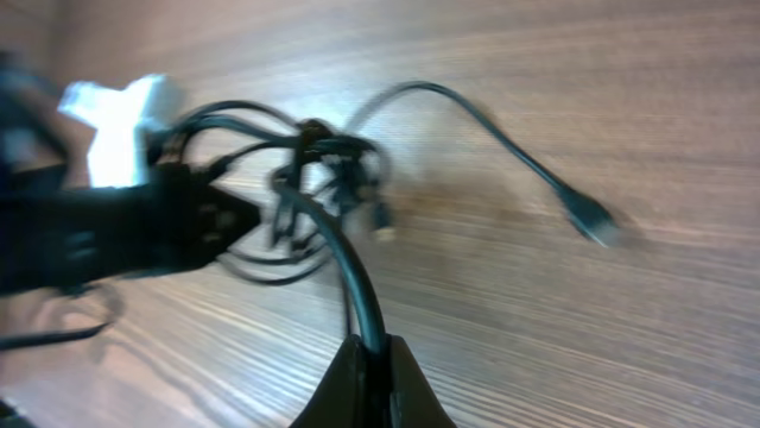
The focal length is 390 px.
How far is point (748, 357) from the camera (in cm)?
22.1
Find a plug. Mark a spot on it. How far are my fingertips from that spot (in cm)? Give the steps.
Where the fingertips would meet: pixel (375, 354), depth ≈ 9.5 cm
Plug: pixel (589, 215), depth ≈ 26.5 cm
Ahead = object depth - fingertip depth = 26.5 - 9.5 = 17.0 cm
Right of the fingertips ≈ 14.8 cm
Down from the fingertips ≈ -3.3 cm
Straight-line distance = √(ahead² + right² + down²) = √(17.0² + 14.8² + (-3.3)²) = 22.8 cm
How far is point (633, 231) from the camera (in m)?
0.253
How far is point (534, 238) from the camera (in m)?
0.282
